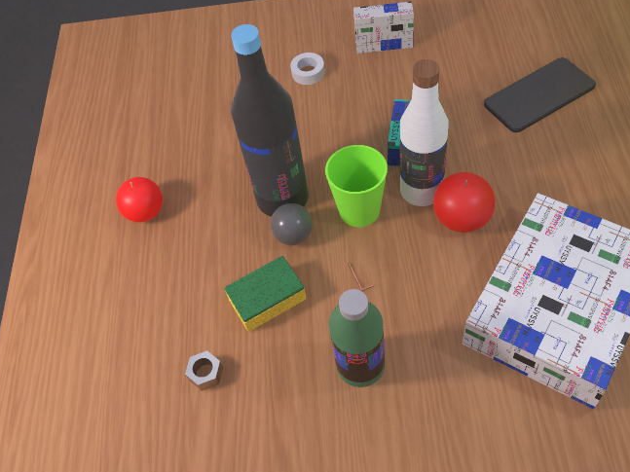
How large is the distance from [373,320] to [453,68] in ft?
1.748

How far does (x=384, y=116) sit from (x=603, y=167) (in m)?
0.321

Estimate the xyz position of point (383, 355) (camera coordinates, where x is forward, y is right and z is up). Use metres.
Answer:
(0.843, 0.078, -0.138)

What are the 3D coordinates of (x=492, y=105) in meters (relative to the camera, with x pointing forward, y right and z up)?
(1.081, 0.264, 0.194)

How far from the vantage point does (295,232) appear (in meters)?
0.950

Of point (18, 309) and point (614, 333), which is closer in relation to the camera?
point (614, 333)

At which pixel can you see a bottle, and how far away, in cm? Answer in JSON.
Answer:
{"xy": [266, 128], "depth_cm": 86.2}

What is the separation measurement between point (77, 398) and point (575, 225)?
0.648 metres

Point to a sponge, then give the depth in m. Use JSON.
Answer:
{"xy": [266, 293], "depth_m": 0.915}

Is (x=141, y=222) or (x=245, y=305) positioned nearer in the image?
(x=245, y=305)

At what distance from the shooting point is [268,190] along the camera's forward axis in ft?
3.167

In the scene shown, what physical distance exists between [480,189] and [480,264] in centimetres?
9.8

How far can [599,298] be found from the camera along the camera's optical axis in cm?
83.8

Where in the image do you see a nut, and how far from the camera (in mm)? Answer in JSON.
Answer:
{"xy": [200, 362], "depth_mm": 898}

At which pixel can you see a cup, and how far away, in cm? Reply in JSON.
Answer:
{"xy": [357, 177], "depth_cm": 99.7}

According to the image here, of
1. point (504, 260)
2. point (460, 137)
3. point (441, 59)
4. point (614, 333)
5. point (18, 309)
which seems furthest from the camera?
point (441, 59)

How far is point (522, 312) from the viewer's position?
83.7 centimetres

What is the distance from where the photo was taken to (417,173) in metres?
0.946

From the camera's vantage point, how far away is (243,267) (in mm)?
980

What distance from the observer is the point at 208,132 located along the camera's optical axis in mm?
1119

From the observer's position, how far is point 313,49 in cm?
119.7
